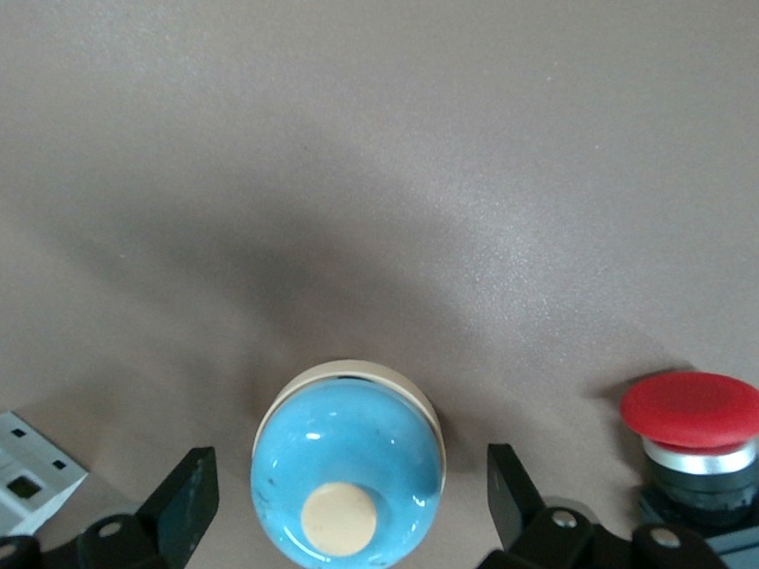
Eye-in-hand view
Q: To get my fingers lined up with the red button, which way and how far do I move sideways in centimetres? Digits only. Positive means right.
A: 9.8
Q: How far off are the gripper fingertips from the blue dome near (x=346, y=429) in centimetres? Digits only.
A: 4.7
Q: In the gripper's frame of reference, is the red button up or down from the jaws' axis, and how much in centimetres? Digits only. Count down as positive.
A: -2.9
